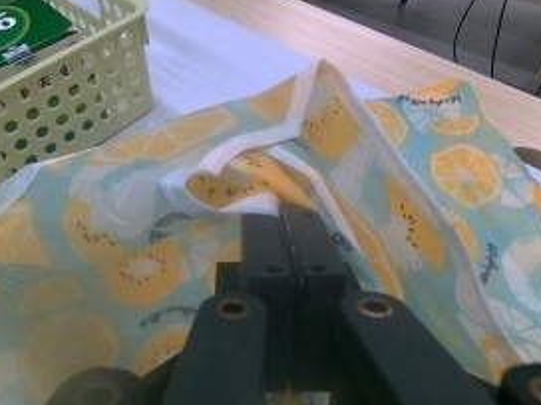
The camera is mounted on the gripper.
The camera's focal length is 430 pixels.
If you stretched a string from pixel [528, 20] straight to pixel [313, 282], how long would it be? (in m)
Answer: The actual distance between pixel [528, 20] and pixel [313, 282] is close to 1.771 m.
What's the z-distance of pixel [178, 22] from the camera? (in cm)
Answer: Measured from the camera, pixel [178, 22] is 40.6 cm away.
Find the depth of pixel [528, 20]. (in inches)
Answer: The distance from the camera to pixel [528, 20] is 59.4 in.
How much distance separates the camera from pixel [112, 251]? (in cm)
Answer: Pixel [112, 251] sits 16.5 cm from the camera.
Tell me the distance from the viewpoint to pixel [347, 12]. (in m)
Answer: The z-distance from the camera to pixel [347, 12] is 1.564 m.
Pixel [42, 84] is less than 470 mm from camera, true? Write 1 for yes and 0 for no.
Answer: 1
